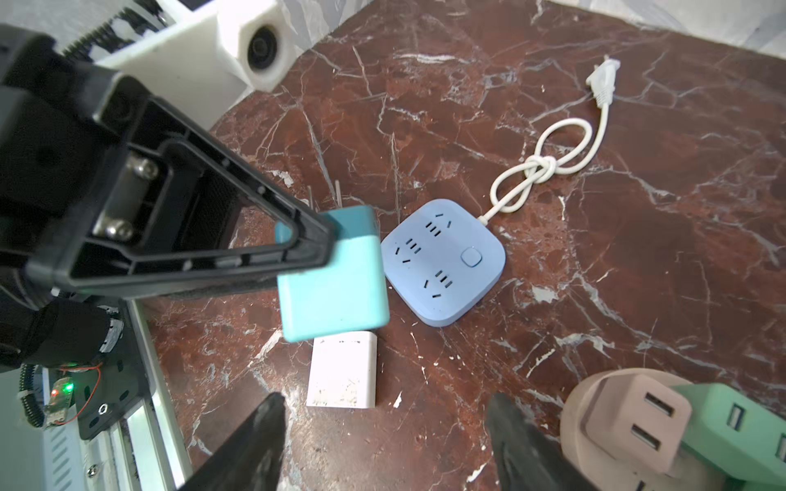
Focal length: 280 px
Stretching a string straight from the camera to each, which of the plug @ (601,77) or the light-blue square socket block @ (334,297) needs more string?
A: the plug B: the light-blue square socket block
A
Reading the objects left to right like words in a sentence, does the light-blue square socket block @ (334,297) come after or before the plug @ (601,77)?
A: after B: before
B
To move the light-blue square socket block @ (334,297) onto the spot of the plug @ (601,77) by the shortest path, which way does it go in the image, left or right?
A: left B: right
B
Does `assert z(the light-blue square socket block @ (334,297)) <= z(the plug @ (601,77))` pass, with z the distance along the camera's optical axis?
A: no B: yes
B
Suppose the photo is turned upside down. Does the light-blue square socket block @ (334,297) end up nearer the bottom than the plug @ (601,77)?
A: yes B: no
B
